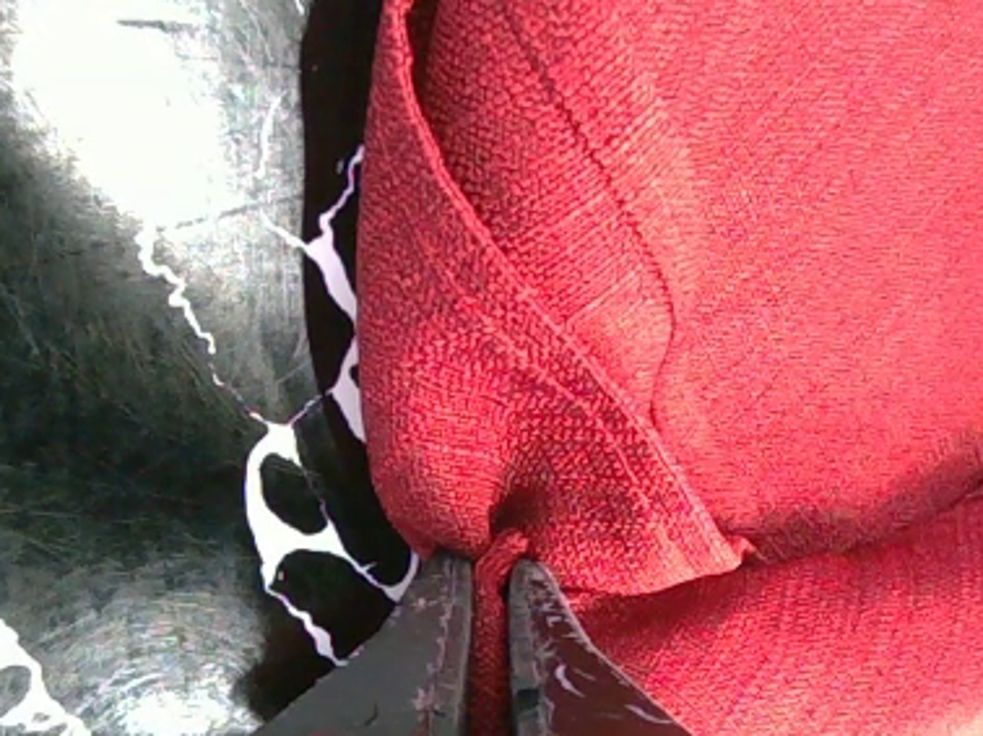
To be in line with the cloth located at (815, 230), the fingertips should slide five centimetres right.
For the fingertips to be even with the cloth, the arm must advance five centimetres.
